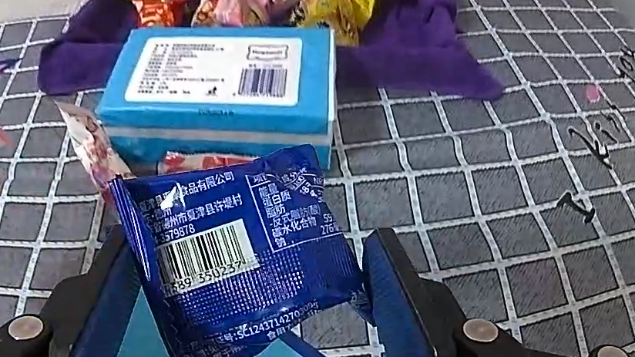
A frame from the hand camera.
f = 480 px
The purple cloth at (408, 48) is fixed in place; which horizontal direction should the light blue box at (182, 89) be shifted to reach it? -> right
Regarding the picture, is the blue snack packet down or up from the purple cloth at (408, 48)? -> down
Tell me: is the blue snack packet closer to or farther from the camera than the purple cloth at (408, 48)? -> closer
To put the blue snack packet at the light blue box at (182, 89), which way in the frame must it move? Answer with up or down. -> up
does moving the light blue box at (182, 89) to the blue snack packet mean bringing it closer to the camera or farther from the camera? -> closer
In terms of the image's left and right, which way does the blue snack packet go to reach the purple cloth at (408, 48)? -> right
